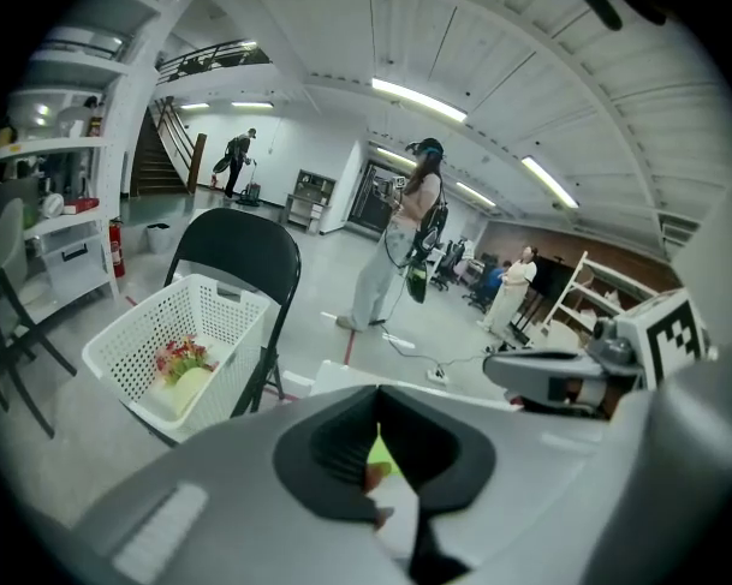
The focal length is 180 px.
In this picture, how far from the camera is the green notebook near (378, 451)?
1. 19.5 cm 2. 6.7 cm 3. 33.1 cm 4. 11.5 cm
3.
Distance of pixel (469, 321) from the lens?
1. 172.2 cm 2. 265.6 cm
2.
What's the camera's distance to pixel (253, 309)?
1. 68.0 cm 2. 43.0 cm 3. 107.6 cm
2.
